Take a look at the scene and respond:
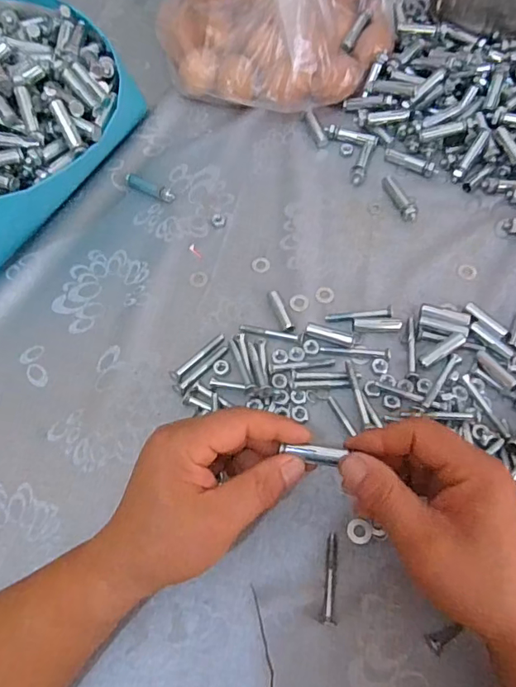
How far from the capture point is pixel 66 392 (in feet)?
1.31

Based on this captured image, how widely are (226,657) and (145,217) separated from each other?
374 mm

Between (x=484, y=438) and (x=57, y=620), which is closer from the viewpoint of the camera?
(x=57, y=620)

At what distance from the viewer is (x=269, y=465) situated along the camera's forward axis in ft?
0.95

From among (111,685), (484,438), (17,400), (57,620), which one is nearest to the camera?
(57,620)

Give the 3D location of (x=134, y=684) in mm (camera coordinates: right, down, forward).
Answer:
(-78, 215, 309)

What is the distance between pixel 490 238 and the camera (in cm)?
45.0

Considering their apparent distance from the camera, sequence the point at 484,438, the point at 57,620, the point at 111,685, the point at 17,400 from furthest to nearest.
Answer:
1. the point at 17,400
2. the point at 484,438
3. the point at 111,685
4. the point at 57,620

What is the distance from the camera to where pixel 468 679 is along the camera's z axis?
0.30 meters

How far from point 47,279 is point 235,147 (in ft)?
0.77

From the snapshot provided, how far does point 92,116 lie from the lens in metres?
0.41

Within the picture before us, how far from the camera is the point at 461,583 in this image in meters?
0.25

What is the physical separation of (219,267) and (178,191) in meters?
0.10

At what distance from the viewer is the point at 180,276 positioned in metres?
0.44

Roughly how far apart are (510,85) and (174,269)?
37.8 cm

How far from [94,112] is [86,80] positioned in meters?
0.03

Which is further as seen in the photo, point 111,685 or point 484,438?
point 484,438

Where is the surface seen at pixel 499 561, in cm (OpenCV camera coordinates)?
(12.1, 11.0, 24.6)

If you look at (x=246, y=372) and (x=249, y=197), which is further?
(x=249, y=197)

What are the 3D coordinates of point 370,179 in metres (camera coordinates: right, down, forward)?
(0.109, -0.160, 0.478)

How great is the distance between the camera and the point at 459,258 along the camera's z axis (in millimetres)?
441

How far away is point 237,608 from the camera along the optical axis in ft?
1.07

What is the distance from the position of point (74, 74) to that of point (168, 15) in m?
0.17
